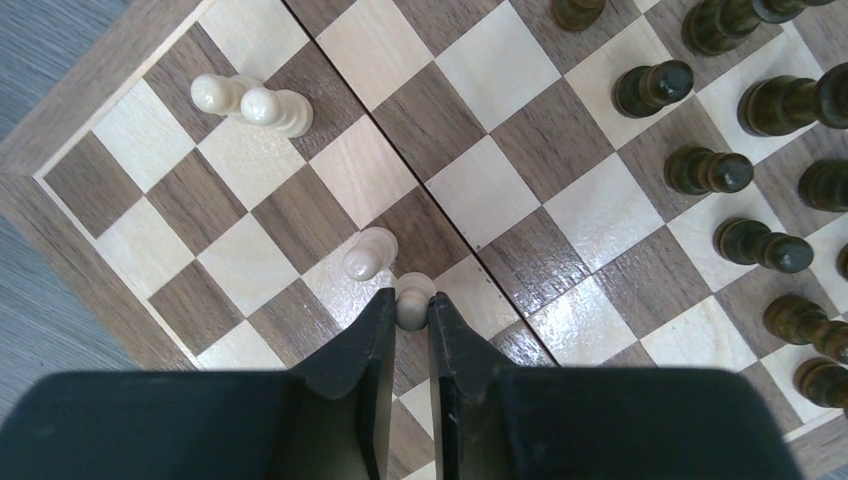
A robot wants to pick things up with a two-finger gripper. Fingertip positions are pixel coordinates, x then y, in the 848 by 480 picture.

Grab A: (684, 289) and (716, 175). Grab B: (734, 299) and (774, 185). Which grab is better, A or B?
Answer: B

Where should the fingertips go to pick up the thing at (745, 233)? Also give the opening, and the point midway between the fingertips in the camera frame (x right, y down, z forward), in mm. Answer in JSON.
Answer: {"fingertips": [[720, 292], [771, 190]], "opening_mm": 36, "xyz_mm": [106, -1, 139]}

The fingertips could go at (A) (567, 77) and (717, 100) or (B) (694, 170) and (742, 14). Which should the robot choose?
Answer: A

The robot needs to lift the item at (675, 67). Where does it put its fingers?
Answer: [[622, 34], [651, 149]]

